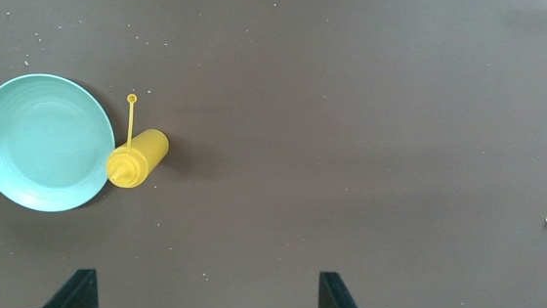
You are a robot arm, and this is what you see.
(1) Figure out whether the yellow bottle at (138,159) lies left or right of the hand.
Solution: left
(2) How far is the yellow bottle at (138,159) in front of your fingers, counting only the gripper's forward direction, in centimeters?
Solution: 25cm
